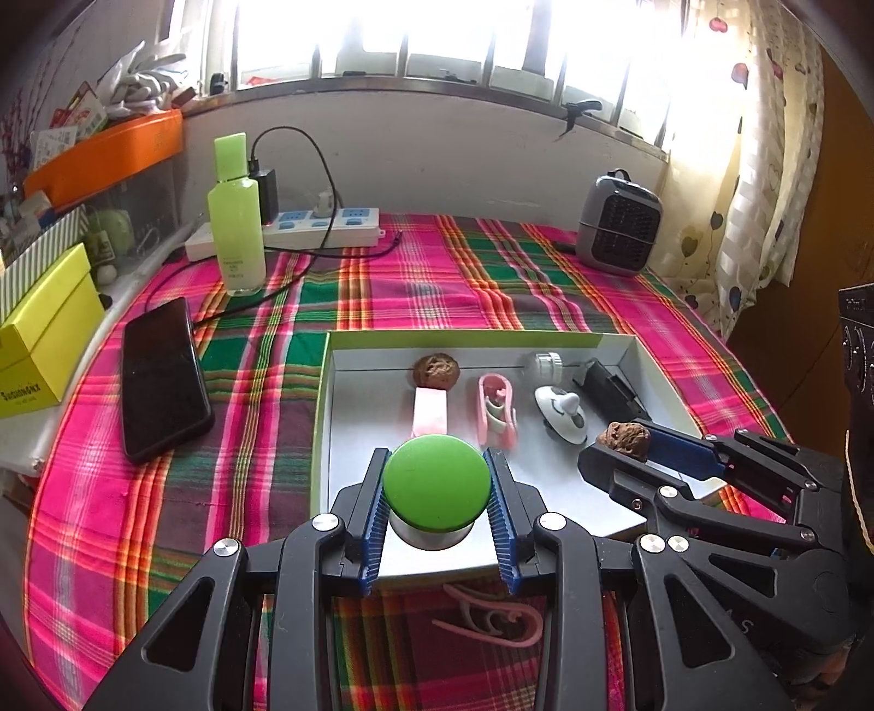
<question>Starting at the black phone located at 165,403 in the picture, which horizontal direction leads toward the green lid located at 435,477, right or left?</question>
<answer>right</answer>
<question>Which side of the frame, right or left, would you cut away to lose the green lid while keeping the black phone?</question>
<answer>right</answer>
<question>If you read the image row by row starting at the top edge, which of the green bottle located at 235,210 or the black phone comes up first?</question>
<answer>the green bottle</answer>
